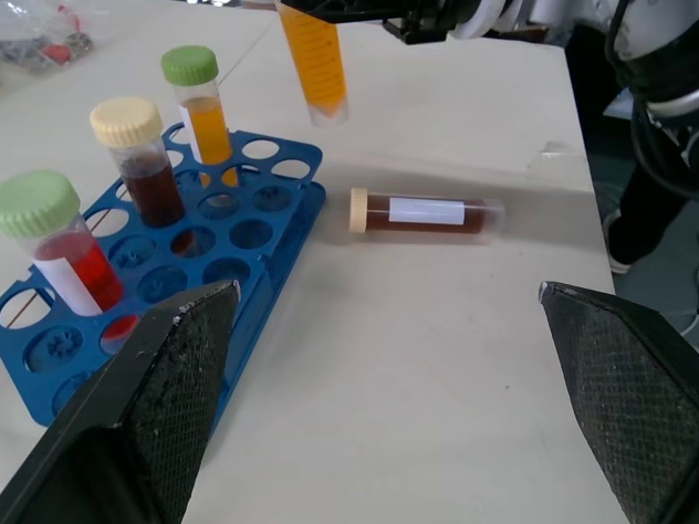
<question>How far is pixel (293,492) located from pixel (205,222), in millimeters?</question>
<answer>It's about 167 millimeters.</answer>
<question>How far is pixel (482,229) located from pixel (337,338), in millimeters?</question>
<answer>It's about 142 millimeters.</answer>
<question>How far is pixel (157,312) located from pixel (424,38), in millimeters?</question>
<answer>It's about 230 millimeters.</answer>
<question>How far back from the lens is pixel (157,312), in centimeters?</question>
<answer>7.5 centimeters from the camera.</answer>
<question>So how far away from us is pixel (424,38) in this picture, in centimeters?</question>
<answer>I'd estimate 24.6 centimeters.</answer>
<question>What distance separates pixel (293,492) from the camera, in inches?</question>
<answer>8.7 inches.</answer>
